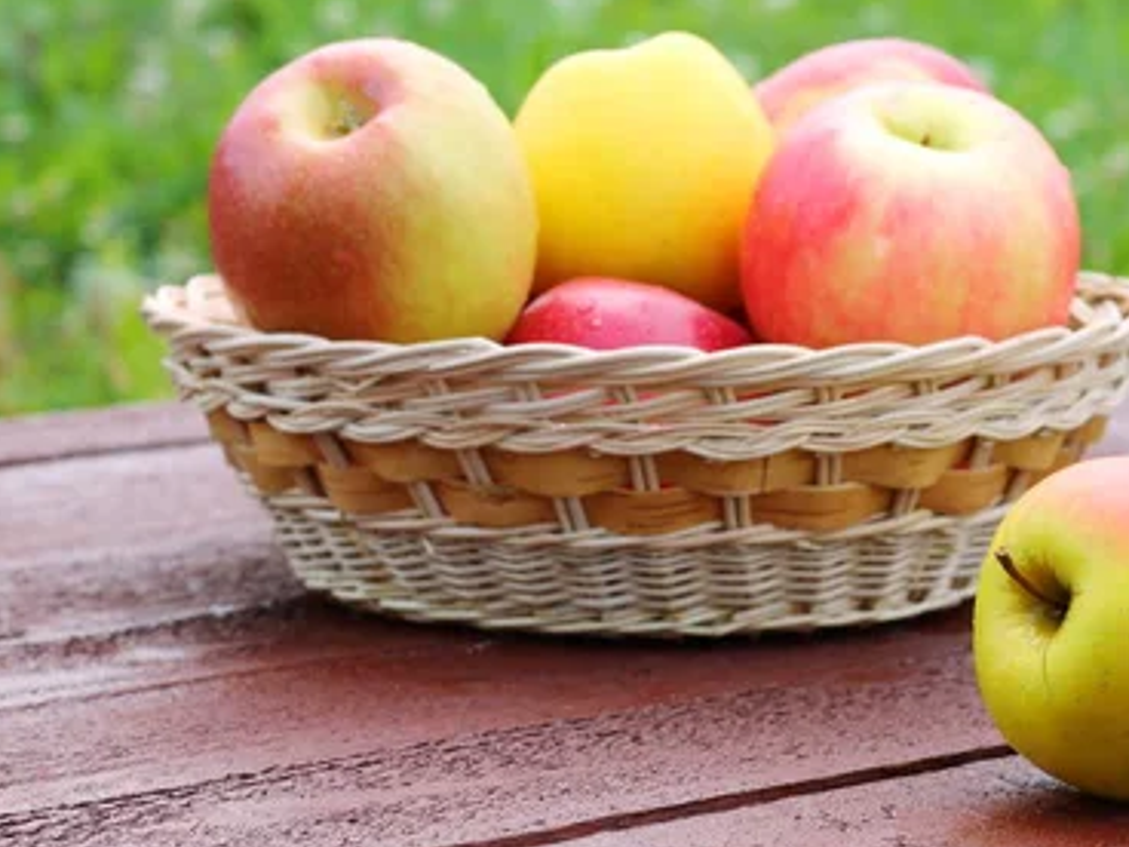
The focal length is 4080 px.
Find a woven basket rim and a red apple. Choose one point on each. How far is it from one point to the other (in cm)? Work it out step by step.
Woven basket rim: pixel (667, 363), depth ~ 92.5 cm
Red apple: pixel (909, 222), depth ~ 97.2 cm
Offset across the image ~ 6.6 cm
Depth offset = 97.2 - 92.5 = 4.7 cm
Total distance = sqrt(offset across the image**2 + depth offset**2) = sqrt(6.6**2 + 4.7**2) = 8.1 cm
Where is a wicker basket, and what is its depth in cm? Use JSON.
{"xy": [651, 467], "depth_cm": 94.4}
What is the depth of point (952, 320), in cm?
97.6
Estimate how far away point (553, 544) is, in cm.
95.5
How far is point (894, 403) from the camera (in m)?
0.947
